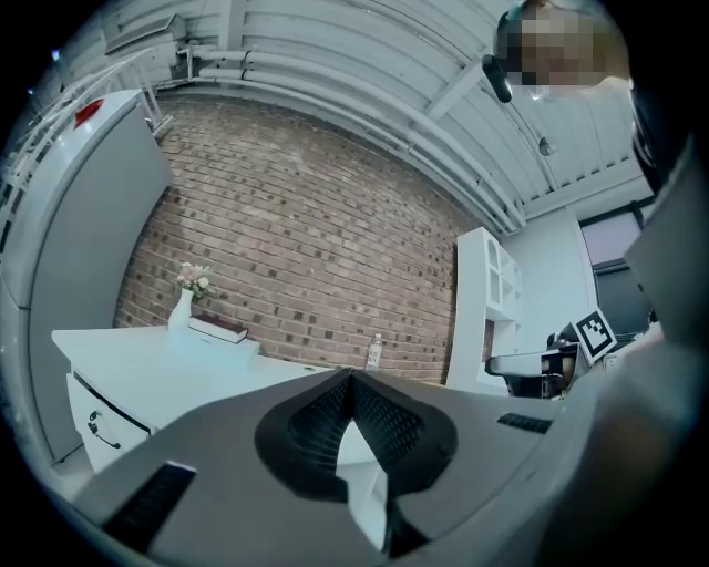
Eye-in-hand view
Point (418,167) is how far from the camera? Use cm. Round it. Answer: approximately 146 cm
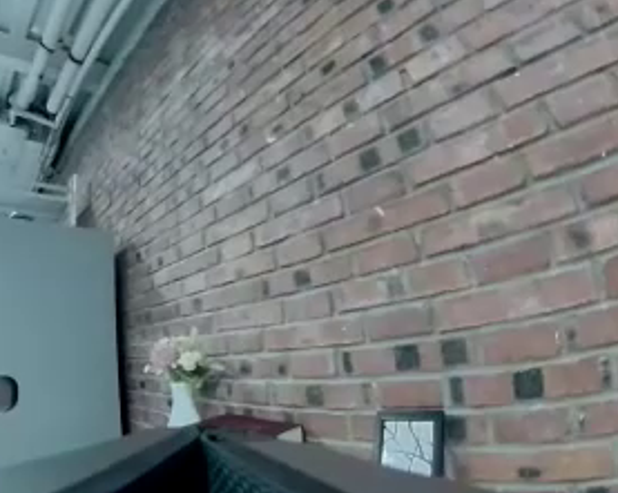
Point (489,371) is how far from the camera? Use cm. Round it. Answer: approximately 49 cm
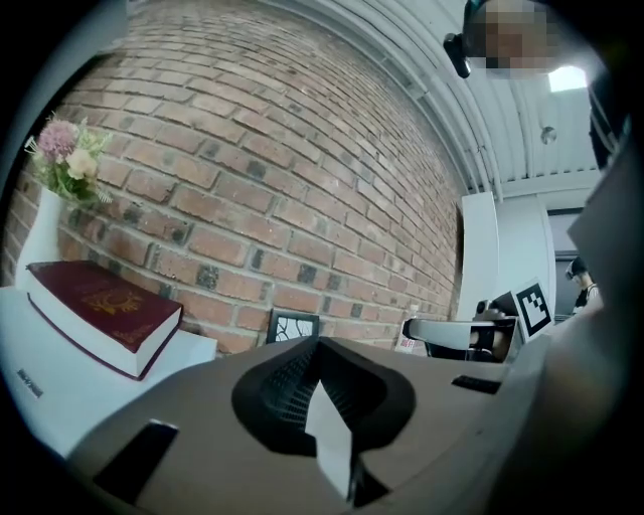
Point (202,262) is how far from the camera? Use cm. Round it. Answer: approximately 24 cm
